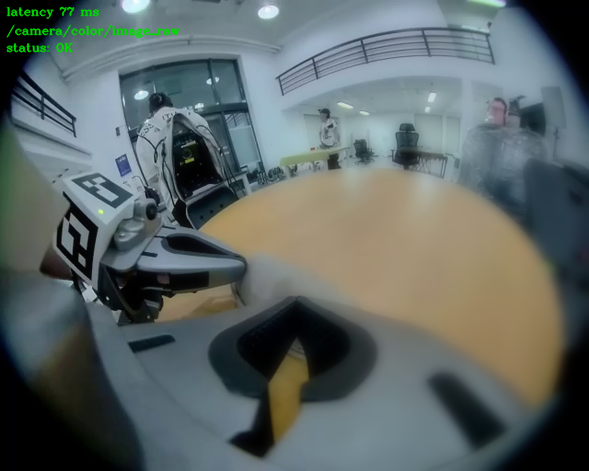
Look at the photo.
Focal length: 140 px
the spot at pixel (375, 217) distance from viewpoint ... 11.2 inches
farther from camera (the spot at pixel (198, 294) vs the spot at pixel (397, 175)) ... the spot at pixel (397, 175)
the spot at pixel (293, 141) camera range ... 186.8 inches
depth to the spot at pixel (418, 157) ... 76.9 inches
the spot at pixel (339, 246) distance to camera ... 9.3 inches
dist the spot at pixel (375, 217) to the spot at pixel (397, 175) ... 16.1 inches
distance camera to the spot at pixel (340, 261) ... 8.2 inches
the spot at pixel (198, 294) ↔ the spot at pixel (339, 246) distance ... 10.3 inches
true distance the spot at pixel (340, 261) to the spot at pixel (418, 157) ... 125.6 inches
